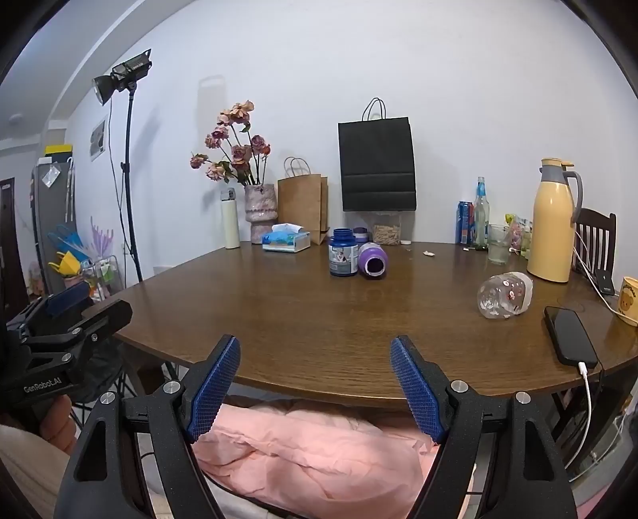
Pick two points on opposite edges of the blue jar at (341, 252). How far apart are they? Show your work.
Physical size ≈ 6.2 cm
Endpoints: (328, 252), (358, 252)
Size in the image = 358 − 328 = 30 px
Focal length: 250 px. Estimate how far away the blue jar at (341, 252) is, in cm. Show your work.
Depth = focal length × physical size ÷ size in the image = 250 × 6.2 ÷ 30 = 51.7 cm
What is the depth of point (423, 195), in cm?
82.2
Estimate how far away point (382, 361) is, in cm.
24.7
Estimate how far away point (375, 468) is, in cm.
16.9
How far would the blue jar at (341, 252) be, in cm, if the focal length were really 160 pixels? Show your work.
Depth = focal length × physical size ÷ size in the image = 160 × 6.2 ÷ 30 = 33.1 cm
